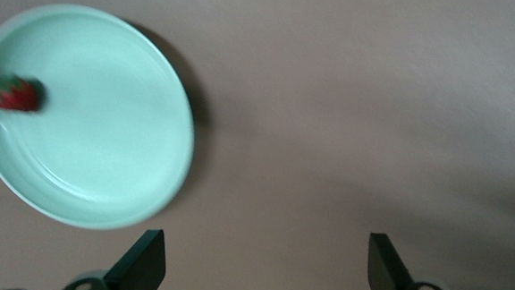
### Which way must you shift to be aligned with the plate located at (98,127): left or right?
Left.

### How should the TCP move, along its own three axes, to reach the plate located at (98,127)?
168 mm to the left, 42 mm up, 162 mm forward.

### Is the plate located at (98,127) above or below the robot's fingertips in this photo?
Above.

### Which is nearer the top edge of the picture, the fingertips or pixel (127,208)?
Pixel (127,208).

